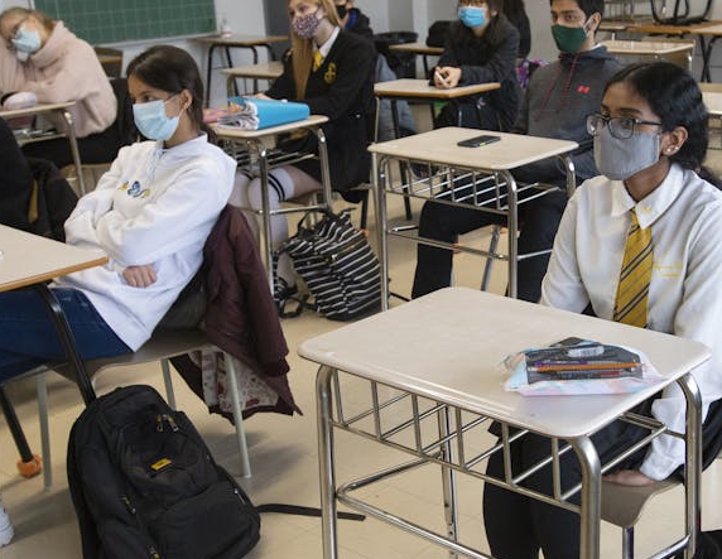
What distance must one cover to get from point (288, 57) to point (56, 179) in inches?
66.2

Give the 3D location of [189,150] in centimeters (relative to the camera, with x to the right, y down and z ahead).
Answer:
(-42, -32, 256)

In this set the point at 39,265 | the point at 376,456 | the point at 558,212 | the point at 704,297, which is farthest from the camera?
the point at 558,212

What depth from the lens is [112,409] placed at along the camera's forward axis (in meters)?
2.26

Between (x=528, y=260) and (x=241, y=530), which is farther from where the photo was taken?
(x=528, y=260)

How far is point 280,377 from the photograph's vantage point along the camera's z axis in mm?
2491

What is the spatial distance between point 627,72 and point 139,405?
1256 millimetres

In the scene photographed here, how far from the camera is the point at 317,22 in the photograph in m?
4.25

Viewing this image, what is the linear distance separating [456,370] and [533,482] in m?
0.35

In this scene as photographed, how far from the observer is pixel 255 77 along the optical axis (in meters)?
5.59

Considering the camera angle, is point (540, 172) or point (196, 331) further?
point (540, 172)

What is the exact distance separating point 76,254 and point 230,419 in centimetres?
73

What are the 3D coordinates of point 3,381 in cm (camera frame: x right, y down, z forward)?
(-82, 23, 234)

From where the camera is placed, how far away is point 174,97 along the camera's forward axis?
2.55 m

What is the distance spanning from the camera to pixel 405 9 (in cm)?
952

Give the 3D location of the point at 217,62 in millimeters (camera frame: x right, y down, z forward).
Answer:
(-1167, -1763, 8471)

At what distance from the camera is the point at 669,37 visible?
7344mm

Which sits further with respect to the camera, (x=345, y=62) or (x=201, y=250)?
(x=345, y=62)

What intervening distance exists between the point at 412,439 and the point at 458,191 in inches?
47.0

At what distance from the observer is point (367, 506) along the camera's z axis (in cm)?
167

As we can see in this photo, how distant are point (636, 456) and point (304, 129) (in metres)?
2.58

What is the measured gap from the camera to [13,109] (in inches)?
184

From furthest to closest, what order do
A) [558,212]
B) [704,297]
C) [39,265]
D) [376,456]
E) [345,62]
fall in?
[345,62], [558,212], [376,456], [39,265], [704,297]
